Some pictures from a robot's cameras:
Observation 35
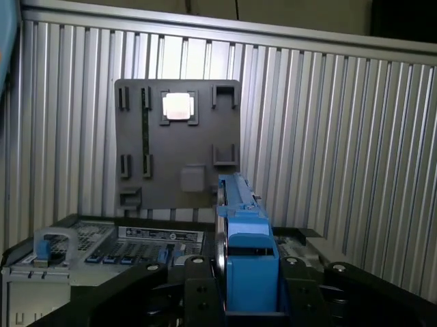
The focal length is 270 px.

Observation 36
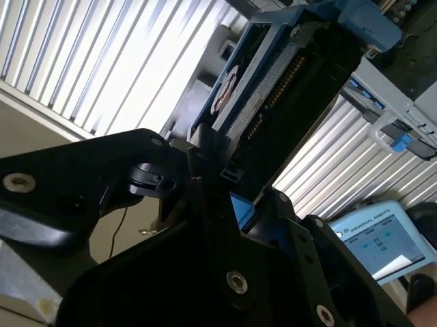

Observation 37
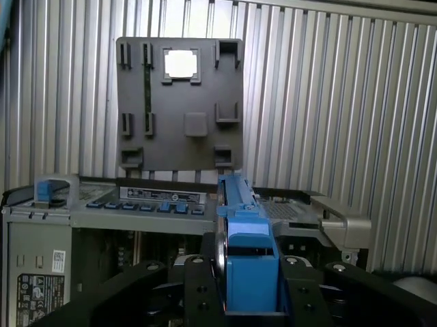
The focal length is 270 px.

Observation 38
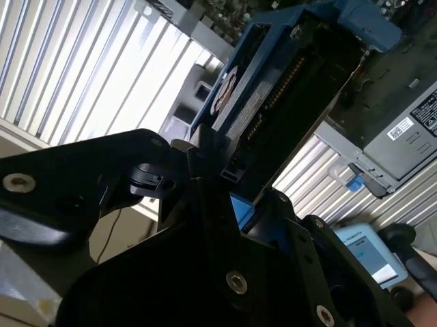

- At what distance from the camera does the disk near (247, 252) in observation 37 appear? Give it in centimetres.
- 12.0 centimetres
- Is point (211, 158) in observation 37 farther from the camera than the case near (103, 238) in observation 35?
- yes
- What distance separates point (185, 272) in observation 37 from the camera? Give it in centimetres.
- 10.5 centimetres
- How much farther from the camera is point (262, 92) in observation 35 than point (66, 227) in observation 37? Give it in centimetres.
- 16.8 centimetres
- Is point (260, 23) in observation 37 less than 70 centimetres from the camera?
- yes
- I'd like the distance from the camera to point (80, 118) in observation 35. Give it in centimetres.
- 44.7 centimetres
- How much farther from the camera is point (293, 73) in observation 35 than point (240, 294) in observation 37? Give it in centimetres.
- 34.8 centimetres
